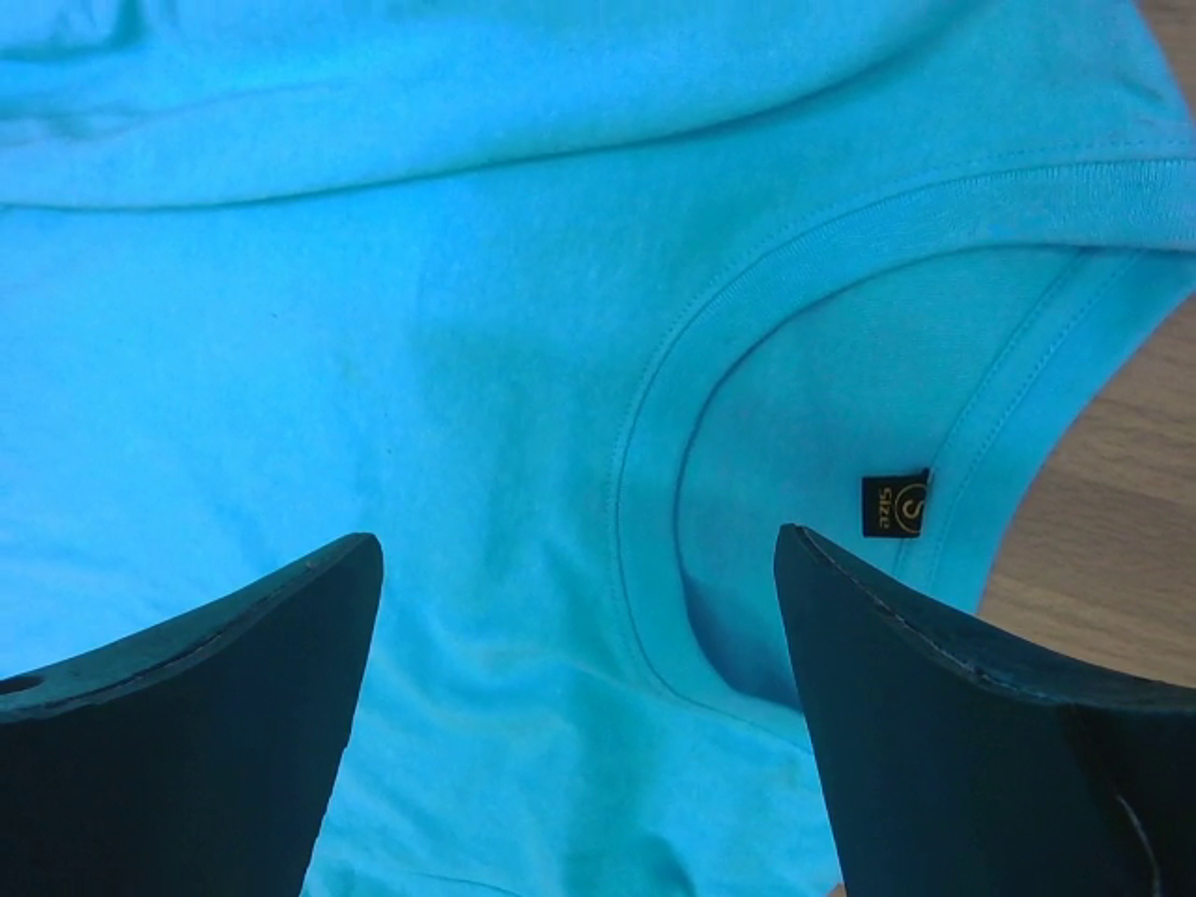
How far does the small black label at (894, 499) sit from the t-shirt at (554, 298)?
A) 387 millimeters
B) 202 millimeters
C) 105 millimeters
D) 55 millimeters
C
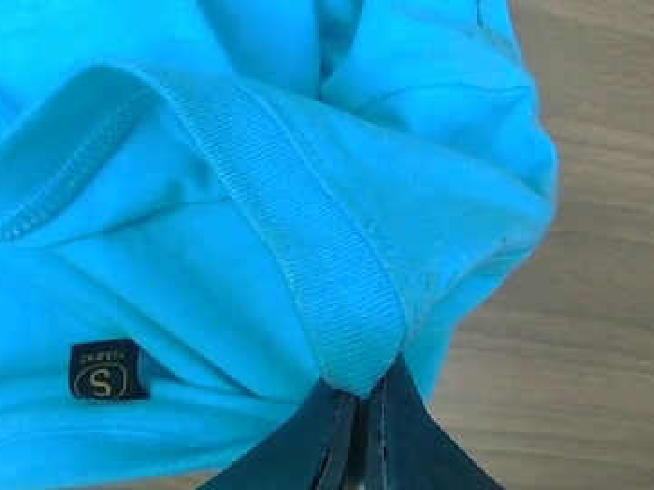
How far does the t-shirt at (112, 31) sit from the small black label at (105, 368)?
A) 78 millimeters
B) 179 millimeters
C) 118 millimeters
A
